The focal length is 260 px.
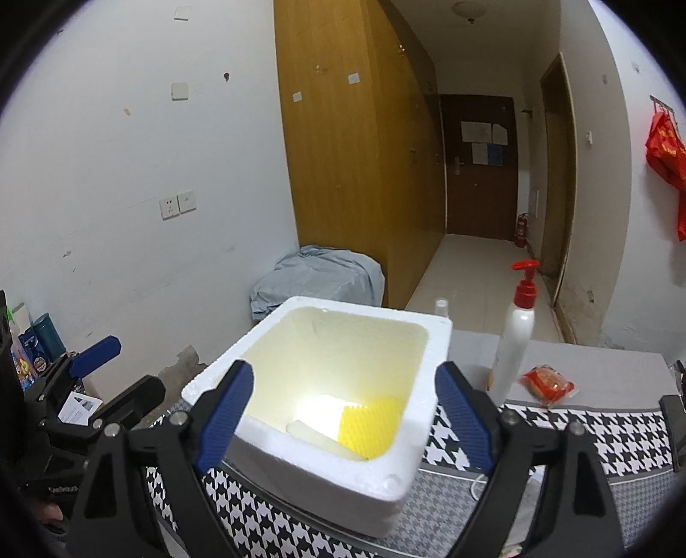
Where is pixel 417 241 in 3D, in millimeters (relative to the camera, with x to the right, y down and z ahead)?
(596, -409, 2041)

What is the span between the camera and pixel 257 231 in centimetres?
133.2

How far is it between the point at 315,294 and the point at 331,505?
3.451 feet

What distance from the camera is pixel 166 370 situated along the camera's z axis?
93.0 centimetres

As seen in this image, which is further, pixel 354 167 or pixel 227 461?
pixel 354 167

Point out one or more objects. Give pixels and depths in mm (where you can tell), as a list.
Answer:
- yellow ridged sponge [370,424]: 283 mm
- pale foam strip [317,435]
- wooden wardrobe [343,150]: 1247 mm
- red packet [547,384]: 278 mm
- white foam box [322,493]: 130 mm

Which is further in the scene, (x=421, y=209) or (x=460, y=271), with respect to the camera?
(x=460, y=271)

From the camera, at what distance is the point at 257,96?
1.09m

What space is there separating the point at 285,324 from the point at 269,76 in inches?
62.40

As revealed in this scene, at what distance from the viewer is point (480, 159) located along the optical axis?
2848 mm

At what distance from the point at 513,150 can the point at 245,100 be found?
127.78 inches

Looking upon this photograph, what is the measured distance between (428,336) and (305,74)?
1567mm

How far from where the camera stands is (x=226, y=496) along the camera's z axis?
0.710ft

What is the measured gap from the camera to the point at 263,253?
55.15 inches

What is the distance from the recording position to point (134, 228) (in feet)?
2.44

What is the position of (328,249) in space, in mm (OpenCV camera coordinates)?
(-89, -258, 1569)

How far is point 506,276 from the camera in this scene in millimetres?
2212

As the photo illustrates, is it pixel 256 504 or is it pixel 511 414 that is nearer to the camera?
pixel 511 414
